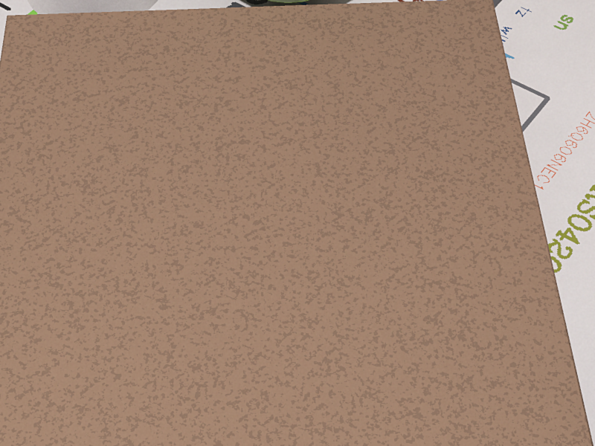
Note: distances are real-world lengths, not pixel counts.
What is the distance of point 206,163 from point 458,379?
5.28 inches

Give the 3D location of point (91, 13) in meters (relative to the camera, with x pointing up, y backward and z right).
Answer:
(0.092, -0.531, -0.090)

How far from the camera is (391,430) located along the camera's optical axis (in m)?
0.402

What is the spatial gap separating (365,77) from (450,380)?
149mm

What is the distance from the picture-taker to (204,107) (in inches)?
19.51

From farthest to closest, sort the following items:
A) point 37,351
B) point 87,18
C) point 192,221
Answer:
1. point 87,18
2. point 192,221
3. point 37,351

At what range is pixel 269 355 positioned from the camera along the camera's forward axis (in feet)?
1.380

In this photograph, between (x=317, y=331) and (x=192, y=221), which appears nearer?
(x=317, y=331)

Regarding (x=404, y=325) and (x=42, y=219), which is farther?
(x=42, y=219)

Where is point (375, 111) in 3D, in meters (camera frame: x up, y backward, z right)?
(0.046, -0.494, 0.032)

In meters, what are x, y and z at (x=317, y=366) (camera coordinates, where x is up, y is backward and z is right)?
(-0.049, -0.418, 0.007)

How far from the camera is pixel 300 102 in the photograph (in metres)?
0.497

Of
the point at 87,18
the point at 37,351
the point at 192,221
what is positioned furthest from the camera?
the point at 87,18

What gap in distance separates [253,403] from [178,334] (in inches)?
1.52

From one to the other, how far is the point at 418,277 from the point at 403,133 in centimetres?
7.2

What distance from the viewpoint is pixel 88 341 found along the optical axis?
42.4 centimetres

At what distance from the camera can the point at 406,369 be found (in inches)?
16.41

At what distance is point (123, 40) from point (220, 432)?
196 mm

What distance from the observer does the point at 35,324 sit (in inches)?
16.88

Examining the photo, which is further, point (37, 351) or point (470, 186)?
point (470, 186)

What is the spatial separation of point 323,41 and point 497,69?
0.245 ft

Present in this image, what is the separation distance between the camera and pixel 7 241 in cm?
45.2

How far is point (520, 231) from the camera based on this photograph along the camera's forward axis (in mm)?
455
